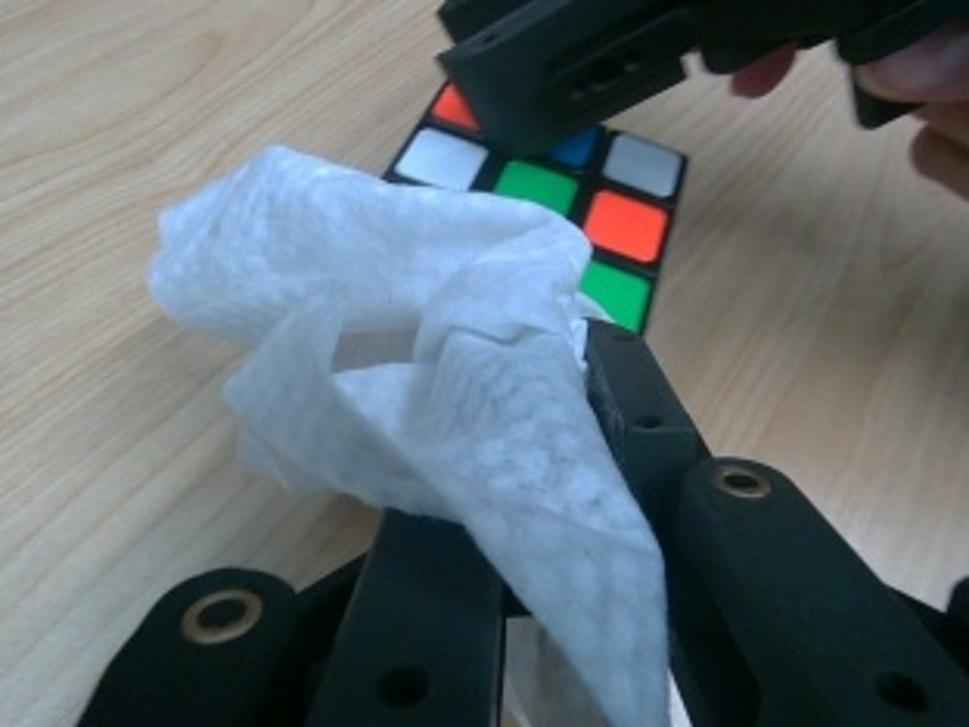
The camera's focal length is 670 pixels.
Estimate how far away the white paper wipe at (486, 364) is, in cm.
8.1
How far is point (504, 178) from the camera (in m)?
0.130
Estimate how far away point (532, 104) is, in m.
0.121
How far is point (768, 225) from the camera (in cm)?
21.6
